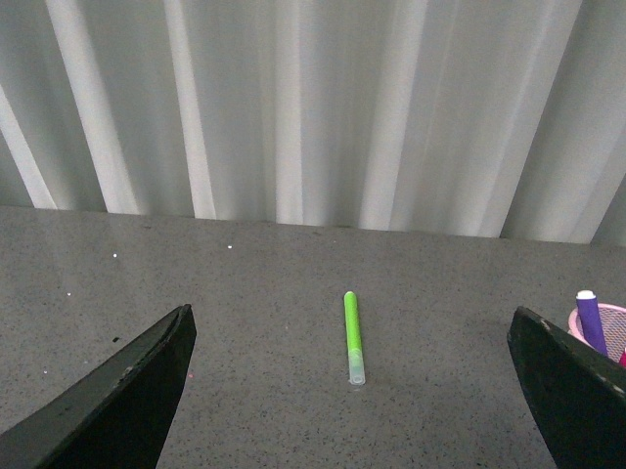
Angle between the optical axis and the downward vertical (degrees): 59
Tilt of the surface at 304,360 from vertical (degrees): 90
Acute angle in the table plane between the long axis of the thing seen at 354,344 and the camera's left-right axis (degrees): 89
